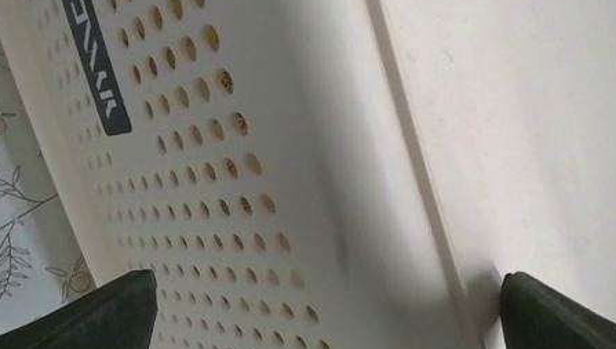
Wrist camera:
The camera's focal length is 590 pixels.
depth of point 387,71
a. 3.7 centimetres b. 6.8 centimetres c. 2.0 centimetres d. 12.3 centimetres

d. 12.3 centimetres

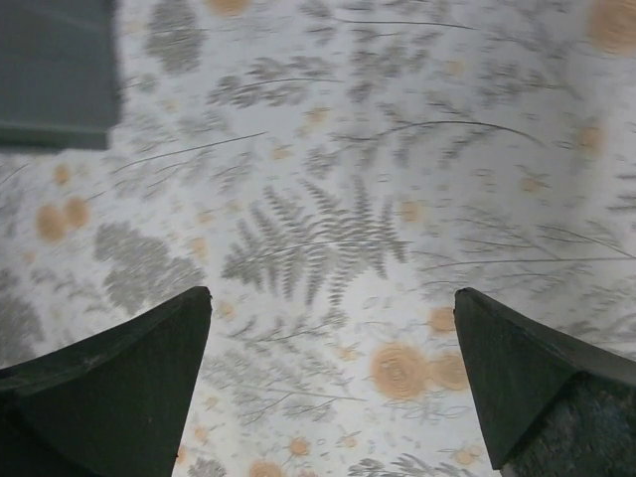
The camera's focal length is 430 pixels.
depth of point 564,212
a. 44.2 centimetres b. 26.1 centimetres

b. 26.1 centimetres

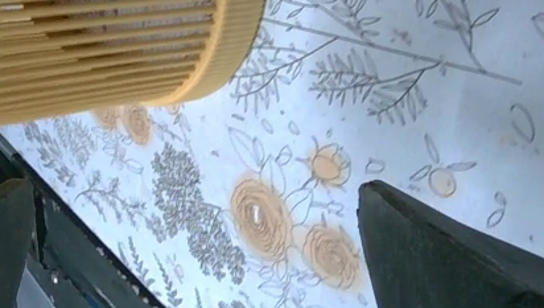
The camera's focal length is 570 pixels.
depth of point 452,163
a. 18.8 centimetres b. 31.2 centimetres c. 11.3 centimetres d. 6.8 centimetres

a. 18.8 centimetres

